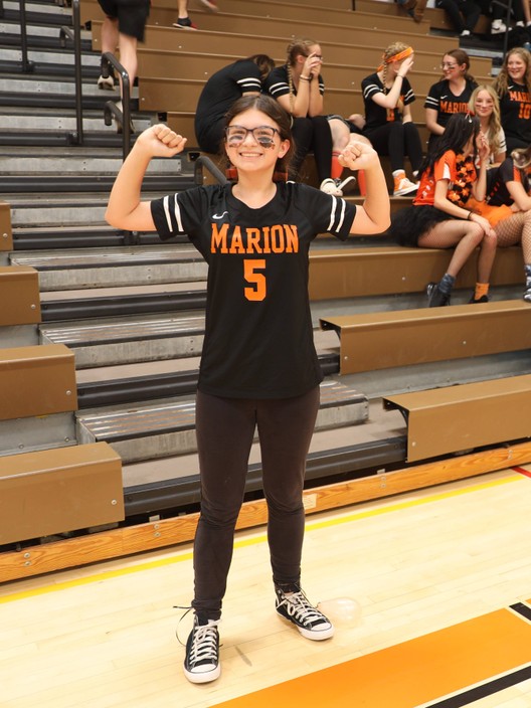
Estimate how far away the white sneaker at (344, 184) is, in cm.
414.5
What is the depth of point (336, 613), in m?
2.00
